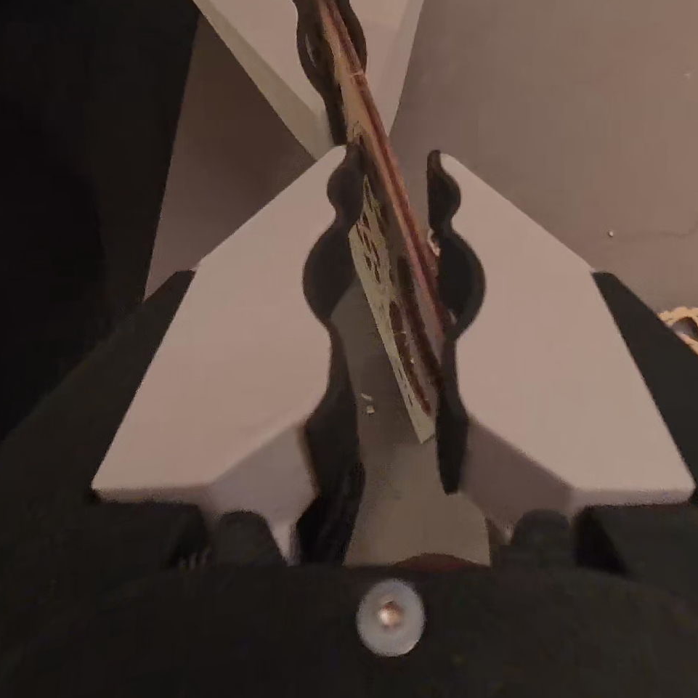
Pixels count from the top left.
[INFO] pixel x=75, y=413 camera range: 7.8 cm.
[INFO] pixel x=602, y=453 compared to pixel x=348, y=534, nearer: Pixel x=602, y=453.
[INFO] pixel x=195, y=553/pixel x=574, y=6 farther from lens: Pixel x=574, y=6.
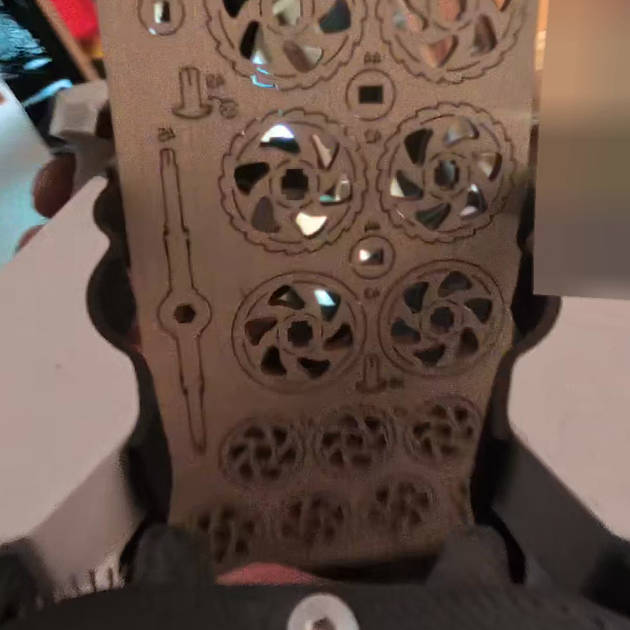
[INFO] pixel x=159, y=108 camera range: 11.7 cm.
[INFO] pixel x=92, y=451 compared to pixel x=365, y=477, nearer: Pixel x=92, y=451.
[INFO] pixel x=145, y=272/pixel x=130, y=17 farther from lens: Pixel x=145, y=272.
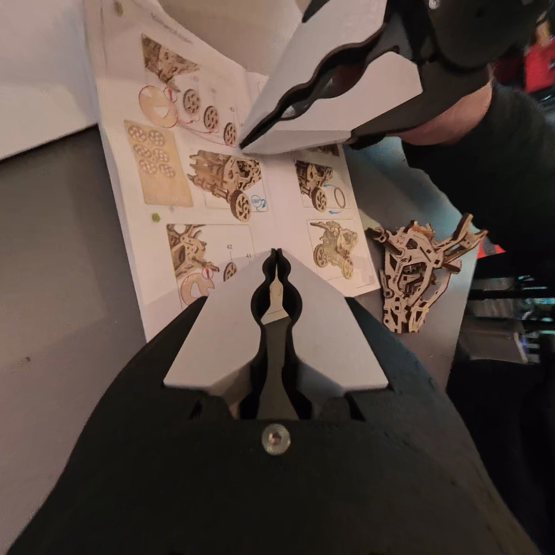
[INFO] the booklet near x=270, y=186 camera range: 15.9 cm.
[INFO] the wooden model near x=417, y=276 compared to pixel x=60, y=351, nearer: Pixel x=60, y=351.
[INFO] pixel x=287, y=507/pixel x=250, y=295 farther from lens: Pixel x=250, y=295.
